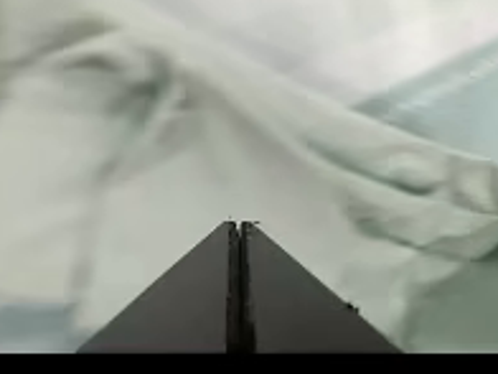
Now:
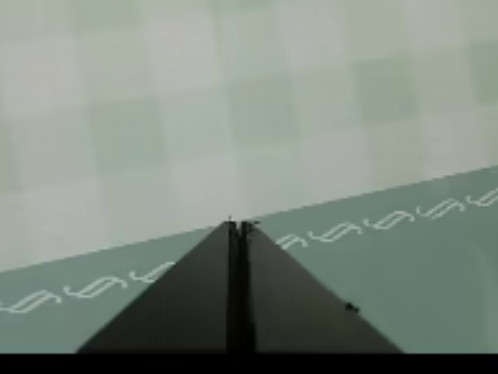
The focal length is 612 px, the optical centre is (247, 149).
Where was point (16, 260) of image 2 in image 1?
out of view
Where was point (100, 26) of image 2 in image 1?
out of view
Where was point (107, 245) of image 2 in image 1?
out of view
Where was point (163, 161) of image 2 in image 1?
out of view
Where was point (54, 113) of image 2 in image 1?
out of view
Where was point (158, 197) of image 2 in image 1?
out of view
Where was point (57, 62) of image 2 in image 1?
out of view
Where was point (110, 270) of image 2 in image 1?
out of view
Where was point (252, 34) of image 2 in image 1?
out of view
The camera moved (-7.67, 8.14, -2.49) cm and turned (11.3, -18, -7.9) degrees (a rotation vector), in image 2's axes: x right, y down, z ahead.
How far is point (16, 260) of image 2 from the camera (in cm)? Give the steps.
In image 1: out of view, so can't triangulate
Estimated depth ≈ 31.6 cm
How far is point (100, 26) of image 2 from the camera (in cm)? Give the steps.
In image 1: out of view, so can't triangulate
Estimated depth ≈ 33.1 cm
